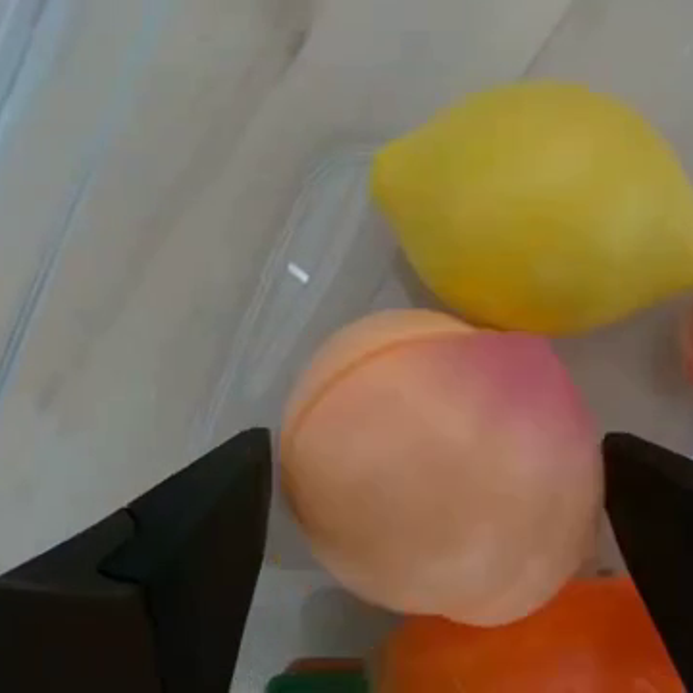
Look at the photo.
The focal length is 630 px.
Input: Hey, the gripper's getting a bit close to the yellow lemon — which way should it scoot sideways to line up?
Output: right
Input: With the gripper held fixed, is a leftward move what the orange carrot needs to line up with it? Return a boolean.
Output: true
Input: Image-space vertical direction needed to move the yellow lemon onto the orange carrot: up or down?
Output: down
